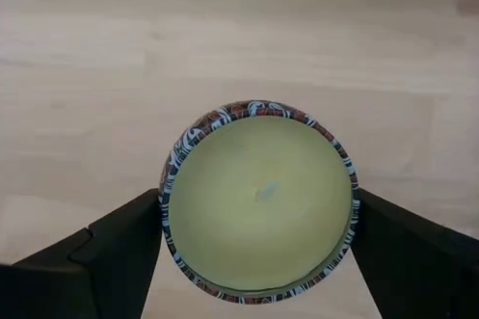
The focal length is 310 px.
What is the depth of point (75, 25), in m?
0.215
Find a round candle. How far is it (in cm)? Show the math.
Pixel: (259, 209)
Edge pixels: (171, 203), (350, 203)
Size in the image = 350 − 171 = 179 px
Physical size ≈ 5.5 cm
Depth = focal length × physical size / size in the image = 310 × 5.5 / 179 = 9.5 cm
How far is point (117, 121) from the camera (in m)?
0.210
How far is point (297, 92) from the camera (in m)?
0.189
